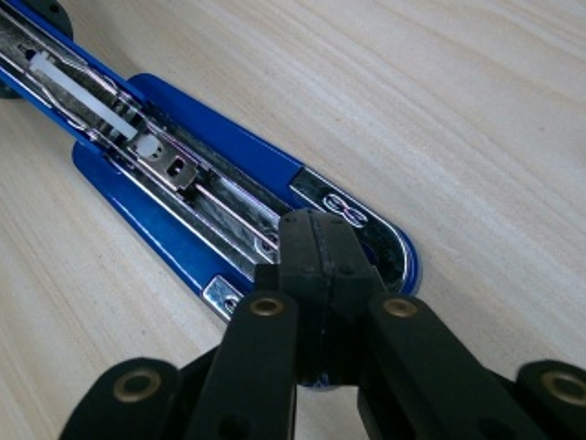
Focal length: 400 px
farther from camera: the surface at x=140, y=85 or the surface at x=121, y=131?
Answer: the surface at x=140, y=85
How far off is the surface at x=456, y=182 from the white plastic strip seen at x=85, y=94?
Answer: 0.130 m
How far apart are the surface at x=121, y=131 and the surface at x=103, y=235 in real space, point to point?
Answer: 0.043 m
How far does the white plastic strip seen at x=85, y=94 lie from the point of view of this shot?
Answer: 0.134 m
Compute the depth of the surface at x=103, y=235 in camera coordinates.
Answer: 0.153 m
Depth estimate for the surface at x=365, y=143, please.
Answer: 0.145 m
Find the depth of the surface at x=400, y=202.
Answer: 0.137 m
